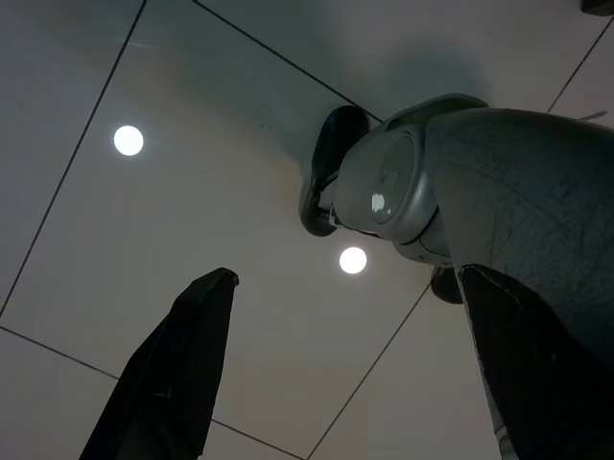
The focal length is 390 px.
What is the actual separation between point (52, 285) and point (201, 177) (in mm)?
284

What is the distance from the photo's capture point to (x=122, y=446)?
0.208 ft

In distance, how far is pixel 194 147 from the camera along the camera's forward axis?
57.6 centimetres

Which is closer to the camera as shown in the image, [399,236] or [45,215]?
[399,236]

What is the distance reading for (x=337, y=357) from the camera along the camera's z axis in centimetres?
66.4

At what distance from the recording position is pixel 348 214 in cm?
30.8

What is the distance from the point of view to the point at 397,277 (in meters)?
0.650

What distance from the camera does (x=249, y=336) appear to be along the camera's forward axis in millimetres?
630

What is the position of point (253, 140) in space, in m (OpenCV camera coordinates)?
(-0.085, -0.133, 0.582)

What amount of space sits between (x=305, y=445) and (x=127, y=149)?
58.7 centimetres

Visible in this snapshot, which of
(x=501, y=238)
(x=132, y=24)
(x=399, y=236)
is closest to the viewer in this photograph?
(x=501, y=238)

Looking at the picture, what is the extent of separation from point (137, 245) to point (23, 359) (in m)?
0.256

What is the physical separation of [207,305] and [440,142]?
0.467 ft

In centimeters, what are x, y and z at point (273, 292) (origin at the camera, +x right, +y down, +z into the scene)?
(-5.9, 10.1, 62.5)

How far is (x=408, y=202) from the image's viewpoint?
211 millimetres

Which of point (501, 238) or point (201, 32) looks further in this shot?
point (201, 32)

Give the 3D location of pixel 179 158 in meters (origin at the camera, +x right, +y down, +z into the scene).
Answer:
(-0.194, -0.105, 0.578)

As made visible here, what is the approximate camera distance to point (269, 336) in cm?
63.5

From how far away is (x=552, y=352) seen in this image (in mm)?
71

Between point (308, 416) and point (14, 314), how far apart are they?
500mm

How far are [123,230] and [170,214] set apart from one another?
2.97 inches

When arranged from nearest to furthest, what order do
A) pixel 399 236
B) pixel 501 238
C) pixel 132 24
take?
pixel 501 238 < pixel 399 236 < pixel 132 24

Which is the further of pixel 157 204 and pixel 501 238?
pixel 157 204
